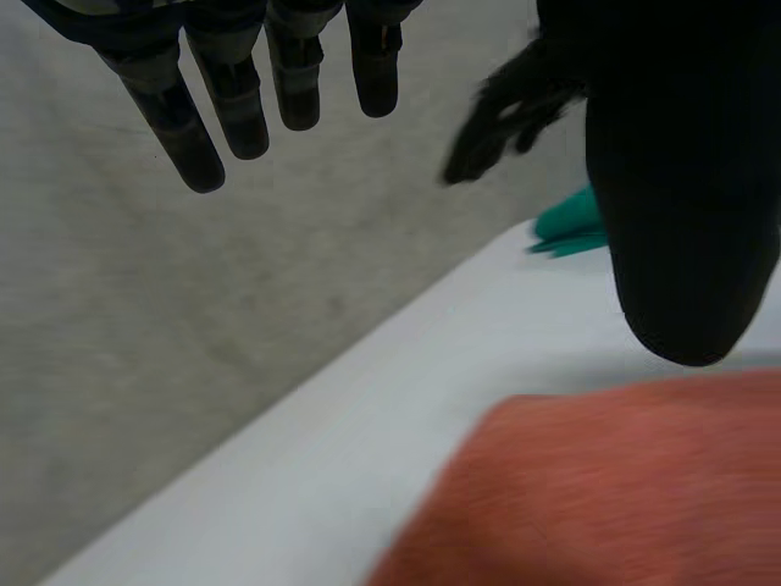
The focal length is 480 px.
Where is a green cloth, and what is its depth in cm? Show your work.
Pixel: (570, 228)
Edges: (557, 205), (571, 254)
Apparent size = √((571 - 557)² + (254 - 205)²) = 51 px
Actual size ≈ 7.1 cm
Distance = focal length × actual size / apparent size = 480 × 7.1 / 51 = 66.8 cm
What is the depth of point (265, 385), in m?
0.702
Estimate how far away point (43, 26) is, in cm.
57.8
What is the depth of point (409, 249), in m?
0.846
